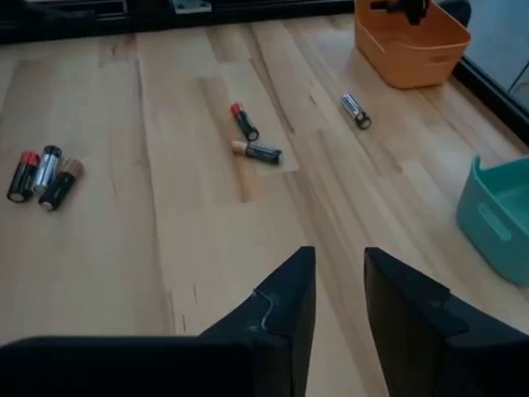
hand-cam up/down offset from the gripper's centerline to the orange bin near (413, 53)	0.07 meters up.
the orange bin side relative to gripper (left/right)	Right.
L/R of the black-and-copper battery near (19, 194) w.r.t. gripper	Left.
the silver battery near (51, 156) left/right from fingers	0.23 meters left.
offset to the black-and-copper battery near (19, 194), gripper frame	0.24 meters left, 0.04 meters down and 0.18 meters forward.
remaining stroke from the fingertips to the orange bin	0.33 meters.
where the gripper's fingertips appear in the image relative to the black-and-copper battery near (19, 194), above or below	Below.
